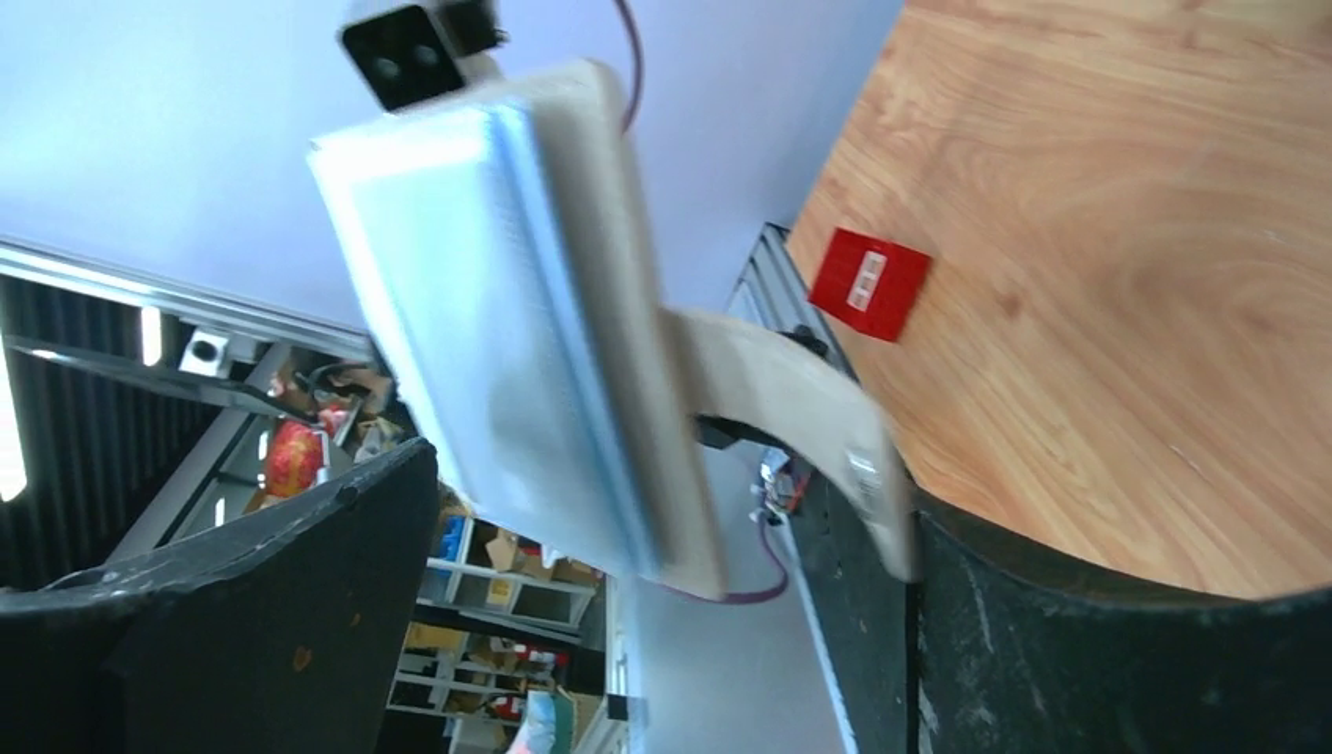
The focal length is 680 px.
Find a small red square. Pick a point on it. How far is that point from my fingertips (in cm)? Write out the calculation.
Where the fingertips would meet: at (632, 455), depth ≈ 14.9 cm
Small red square: at (872, 270), depth ≈ 46.1 cm
Ahead = object depth − fingertip depth = 46.1 − 14.9 = 31.2 cm
Right of the fingertips ≈ 15.2 cm
Down from the fingertips ≈ -8.8 cm
Straight-line distance = √(ahead² + right² + down²) = √(31.2² + 15.2² + (-8.8)²) = 35.8 cm
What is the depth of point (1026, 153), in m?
0.393
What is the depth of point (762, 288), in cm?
74.3
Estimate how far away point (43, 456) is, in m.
3.328
